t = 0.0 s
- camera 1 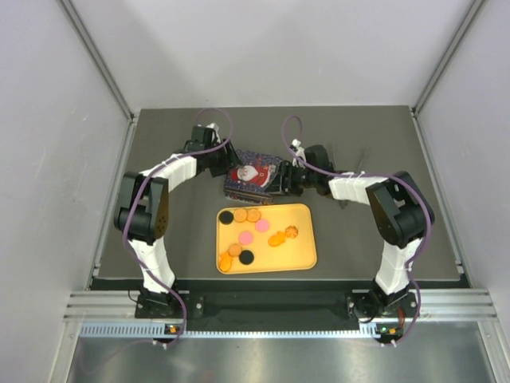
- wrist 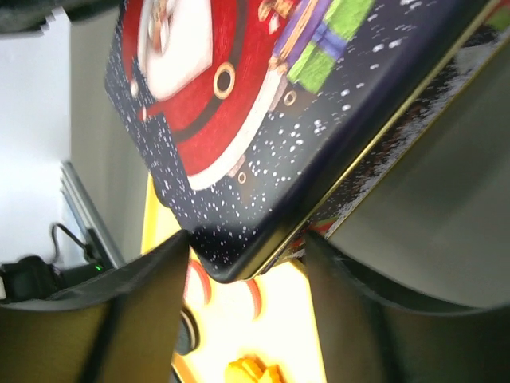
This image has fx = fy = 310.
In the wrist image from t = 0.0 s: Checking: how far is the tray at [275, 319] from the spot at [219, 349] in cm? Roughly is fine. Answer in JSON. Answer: {"value_cm": 10}
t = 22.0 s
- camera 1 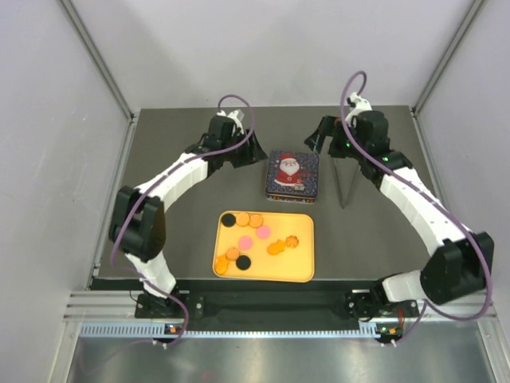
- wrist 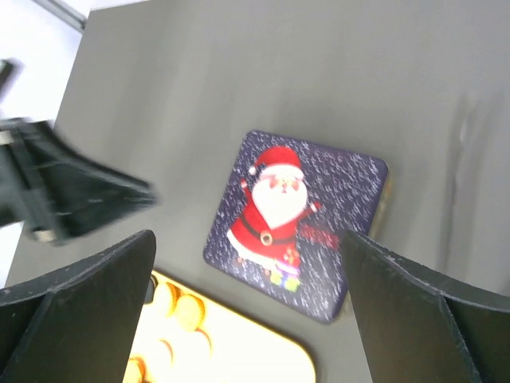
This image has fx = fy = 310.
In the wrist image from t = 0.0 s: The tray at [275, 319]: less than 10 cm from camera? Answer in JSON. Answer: {"value": false}
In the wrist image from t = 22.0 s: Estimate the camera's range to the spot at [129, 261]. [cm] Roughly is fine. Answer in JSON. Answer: {"value_cm": 12}
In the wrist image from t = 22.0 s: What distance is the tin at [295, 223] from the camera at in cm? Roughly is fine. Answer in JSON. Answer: {"value_cm": 32}
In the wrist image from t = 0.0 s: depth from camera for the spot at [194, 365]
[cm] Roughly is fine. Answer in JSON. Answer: {"value_cm": 32}
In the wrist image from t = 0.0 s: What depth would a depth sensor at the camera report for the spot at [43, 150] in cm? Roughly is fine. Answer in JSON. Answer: {"value_cm": 64}
